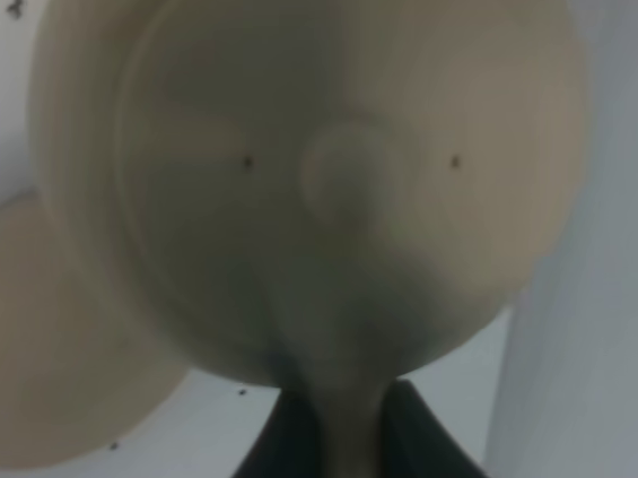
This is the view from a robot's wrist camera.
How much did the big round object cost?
The photo doesn't show what it cost, so I can't tell.

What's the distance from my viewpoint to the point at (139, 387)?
Looks like 25.7cm.

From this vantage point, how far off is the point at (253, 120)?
Looks like 10.4cm.

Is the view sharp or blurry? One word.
Blurry

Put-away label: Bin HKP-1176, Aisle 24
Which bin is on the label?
Bin HKP-1176

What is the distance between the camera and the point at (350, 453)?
Its depth is about 11.1cm.

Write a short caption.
A large, rounded beige-grey object with two small dark spots fills most of a dim close-up view.

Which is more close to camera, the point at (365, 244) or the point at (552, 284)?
I'd say the point at (365, 244).

